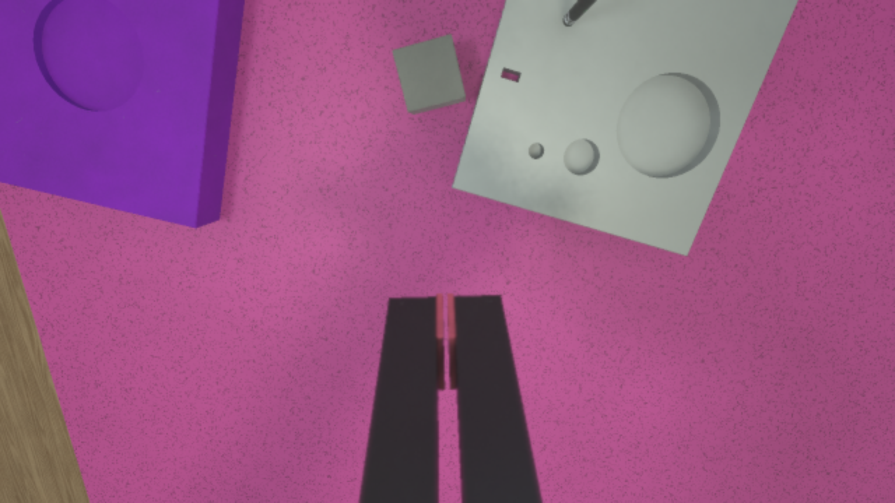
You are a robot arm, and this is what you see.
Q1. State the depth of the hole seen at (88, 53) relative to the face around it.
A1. ~0.5 centimetres

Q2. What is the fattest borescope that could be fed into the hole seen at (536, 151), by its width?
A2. ~0.8 centimetres

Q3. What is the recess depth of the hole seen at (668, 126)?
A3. ~1.0 centimetres

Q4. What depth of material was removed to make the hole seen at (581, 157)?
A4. ~1.1 centimetres

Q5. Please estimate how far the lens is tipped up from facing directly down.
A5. ~14°

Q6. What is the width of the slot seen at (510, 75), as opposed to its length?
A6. ~0.5 centimetres

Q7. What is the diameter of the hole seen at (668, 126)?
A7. ~5.2 centimetres

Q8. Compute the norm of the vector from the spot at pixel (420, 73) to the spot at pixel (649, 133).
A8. ~12.4 centimetres

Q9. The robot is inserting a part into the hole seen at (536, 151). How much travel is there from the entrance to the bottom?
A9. ~1.1 centimetres

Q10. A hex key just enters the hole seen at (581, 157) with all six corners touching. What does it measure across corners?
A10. ~1.8 centimetres

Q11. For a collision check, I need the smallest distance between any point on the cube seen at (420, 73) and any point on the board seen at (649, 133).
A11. ~0.6 centimetres

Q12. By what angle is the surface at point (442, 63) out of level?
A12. ~0°

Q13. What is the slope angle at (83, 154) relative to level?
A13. ~0°

